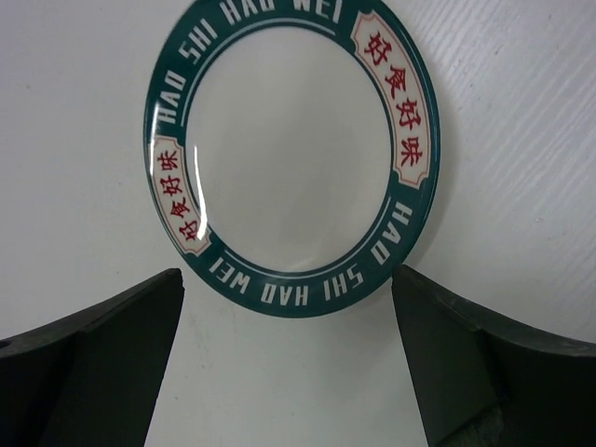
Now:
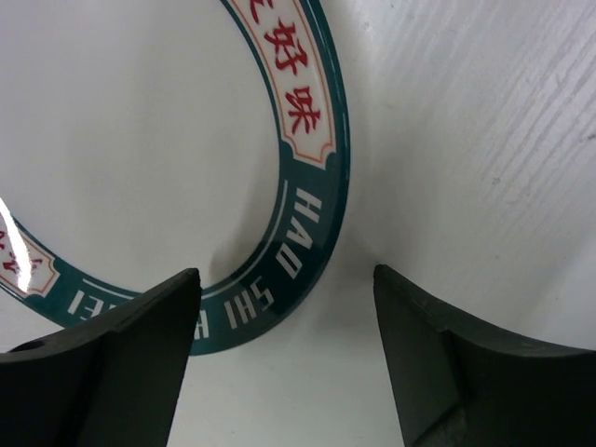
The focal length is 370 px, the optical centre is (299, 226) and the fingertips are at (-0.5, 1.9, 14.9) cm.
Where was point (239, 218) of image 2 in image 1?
[350, 220]
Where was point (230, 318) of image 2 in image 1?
[326, 293]
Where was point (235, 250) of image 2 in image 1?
[341, 242]
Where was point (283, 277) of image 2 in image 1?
[373, 264]
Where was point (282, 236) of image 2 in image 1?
[379, 235]
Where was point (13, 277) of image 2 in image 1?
[182, 238]
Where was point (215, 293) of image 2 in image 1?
[320, 274]
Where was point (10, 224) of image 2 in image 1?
[200, 202]
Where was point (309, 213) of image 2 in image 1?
[402, 219]
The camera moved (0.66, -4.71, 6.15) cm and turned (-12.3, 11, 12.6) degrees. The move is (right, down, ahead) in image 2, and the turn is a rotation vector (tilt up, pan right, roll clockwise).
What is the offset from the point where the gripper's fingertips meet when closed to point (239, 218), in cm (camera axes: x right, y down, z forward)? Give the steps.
In image 1: (350, 220)
Lens distortion: small
Corrected for the turn = (350, 220) rotated by (12.3, -11, -12.6) degrees = (268, 136)
Disparity in y = 136 - 218 = -82 px
Pixels from centre = 136 - 226 = -90 px
Depth = (focal length * move down - pixels from centre * move ahead) / disparity = (370 * (-4.71) - (-90) * 6.15) / (-82) = (-1742.7 - (-553.5)) / (-82) = -1189.2 / (-82) = 14.5 cm
Right of the camera = (x - centre x) * depth / focal length = (239 - 299) * 14.5 / 370 = -2.4 cm
Down from the camera = (y - centre y) * depth / focal length = (218 - 226) * 14.5 / 370 = -0.3 cm
From the fingertips = (right, down, depth) - fingertips = (-2.4, -0.3, 14.5) - (-0.5, 1.9, 14.9) = (-1.9, -2.2, -0.4) cm
Between the fingers? maybe
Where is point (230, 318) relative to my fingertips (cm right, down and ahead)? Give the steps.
In image 1: (326, 293)
Lens distortion: small
Corrected for the turn = (326, 293) rotated by (12.3, -11, -12.6) degrees = (260, 214)
Disparity in y = 214 - 318 = -104 px
Pixels from centre = 214 - 226 = -12 px
Depth = (focal length * move down - pixels from centre * move ahead) / disparity = (370 * (-4.71) - (-12) * 6.15) / (-104) = (-1742.7 - (-73.8)) / (-104) = -1668.9 / (-104) = 16.0 cm
Right of the camera = (x - centre x) * depth / focal length = (230 - 299) * 16.0 / 370 = -3.0 cm
Down from the camera = (y - centre y) * depth / focal length = (318 - 226) * 16.0 / 370 = 4.0 cm
From the fingertips = (right, down, depth) - fingertips = (-3.0, 4.0, 16.0) - (-0.5, 1.9, 14.9) = (-2.5, 2.1, 1.1) cm
Between the fingers? no
